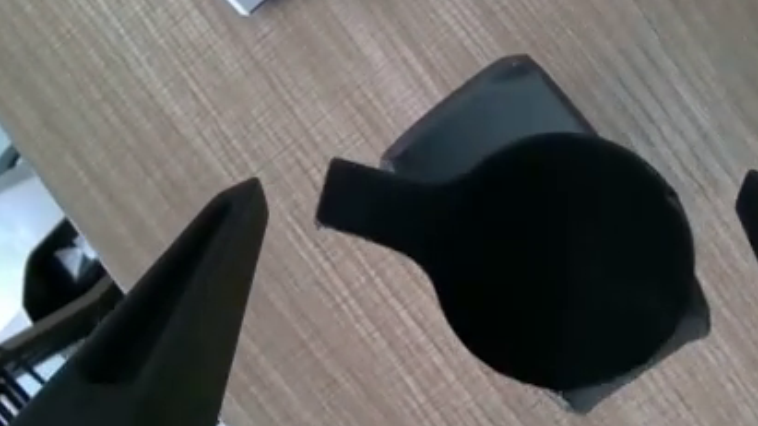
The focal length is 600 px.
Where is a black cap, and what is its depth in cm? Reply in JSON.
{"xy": [565, 275], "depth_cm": 7.2}
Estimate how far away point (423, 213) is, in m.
0.073
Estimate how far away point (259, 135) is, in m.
0.215
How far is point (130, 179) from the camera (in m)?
0.220
